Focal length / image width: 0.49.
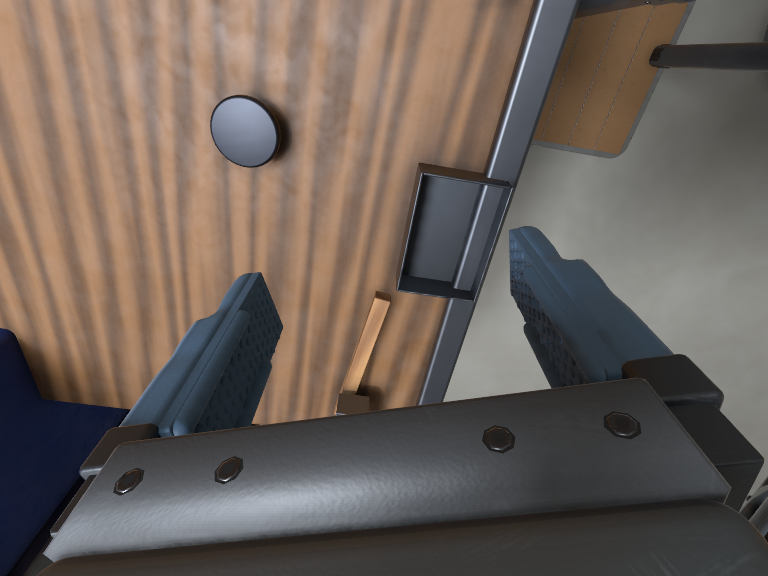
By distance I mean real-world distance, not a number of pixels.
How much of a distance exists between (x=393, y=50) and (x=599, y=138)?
1.048 m

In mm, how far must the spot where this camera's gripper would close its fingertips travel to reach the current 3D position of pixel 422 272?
495

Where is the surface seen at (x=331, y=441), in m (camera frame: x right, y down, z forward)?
(-0.009, 0.025, 0.064)

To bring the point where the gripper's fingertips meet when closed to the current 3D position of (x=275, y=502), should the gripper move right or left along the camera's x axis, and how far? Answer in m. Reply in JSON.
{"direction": "left", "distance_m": 0.017}

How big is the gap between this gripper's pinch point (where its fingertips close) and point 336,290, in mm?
522

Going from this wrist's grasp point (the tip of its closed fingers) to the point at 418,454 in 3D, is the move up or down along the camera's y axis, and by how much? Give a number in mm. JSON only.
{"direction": "down", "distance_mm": 28}

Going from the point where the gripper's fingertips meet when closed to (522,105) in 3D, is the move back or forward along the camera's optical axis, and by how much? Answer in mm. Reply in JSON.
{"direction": "forward", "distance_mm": 339}

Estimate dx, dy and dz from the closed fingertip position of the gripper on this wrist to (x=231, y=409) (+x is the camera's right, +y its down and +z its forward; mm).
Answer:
(-47, 39, -39)

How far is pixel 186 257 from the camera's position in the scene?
0.640 m

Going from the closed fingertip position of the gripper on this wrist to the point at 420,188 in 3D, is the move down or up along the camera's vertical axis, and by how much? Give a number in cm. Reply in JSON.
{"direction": "up", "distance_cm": 14.5}

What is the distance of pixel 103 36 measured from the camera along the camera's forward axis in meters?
0.482

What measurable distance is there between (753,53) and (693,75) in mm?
570

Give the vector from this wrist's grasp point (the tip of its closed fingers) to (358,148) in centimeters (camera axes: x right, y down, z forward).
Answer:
(-3.7, -19.5, 39.3)

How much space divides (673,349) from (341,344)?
189.0 centimetres

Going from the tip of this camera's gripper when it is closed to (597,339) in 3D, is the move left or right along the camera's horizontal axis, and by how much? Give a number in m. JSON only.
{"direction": "right", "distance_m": 0.046}

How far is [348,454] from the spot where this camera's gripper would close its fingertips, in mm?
97

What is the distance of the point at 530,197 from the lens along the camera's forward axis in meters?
1.500

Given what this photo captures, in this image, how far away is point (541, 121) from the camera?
4.035ft

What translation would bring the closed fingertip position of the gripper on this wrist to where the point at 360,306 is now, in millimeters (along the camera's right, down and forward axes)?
(-43, 35, 532)

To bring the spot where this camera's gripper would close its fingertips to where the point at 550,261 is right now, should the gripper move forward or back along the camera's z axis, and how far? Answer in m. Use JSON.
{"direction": "back", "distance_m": 0.038}
